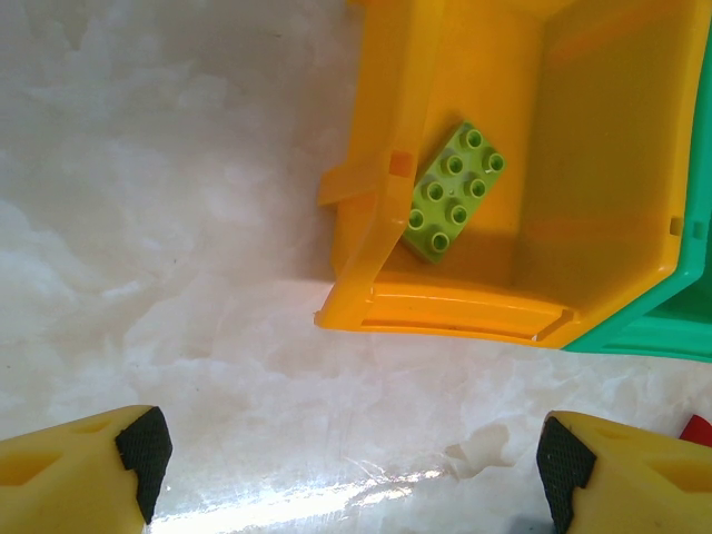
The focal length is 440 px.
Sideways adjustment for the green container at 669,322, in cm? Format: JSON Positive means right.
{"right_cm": 15.4}
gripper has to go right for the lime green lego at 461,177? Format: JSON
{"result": true}
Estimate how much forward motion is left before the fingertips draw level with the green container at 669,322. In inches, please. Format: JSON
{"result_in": 4.3}
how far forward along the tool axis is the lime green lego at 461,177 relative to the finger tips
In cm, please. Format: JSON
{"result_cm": 13.5}
